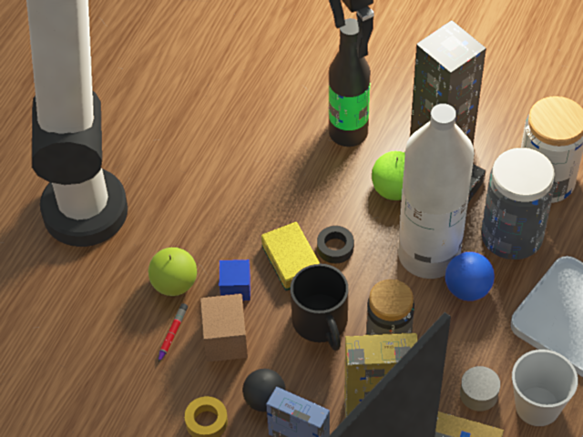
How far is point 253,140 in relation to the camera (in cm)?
215.8

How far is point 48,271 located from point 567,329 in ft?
2.382

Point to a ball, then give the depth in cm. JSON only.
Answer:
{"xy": [260, 388], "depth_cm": 185.6}

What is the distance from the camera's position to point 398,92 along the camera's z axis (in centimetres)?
220.5

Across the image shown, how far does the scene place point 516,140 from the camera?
2.147m

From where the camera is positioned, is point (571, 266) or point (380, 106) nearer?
point (571, 266)

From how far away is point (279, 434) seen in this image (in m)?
1.862

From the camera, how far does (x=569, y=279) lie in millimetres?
2002

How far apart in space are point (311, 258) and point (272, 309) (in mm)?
91

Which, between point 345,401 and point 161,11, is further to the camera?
point 161,11

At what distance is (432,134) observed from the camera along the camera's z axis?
1.798 meters

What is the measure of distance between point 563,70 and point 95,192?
75.2 cm

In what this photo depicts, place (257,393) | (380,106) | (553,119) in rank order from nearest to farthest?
(257,393), (553,119), (380,106)

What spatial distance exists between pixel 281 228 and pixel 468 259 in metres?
0.270

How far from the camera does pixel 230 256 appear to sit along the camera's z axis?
2.039 meters

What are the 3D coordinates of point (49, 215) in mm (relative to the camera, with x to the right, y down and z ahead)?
(-343, -5, 2044)

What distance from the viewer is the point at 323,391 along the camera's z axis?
191.3cm

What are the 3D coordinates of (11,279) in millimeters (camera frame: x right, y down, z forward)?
(-394, 86, 2025)
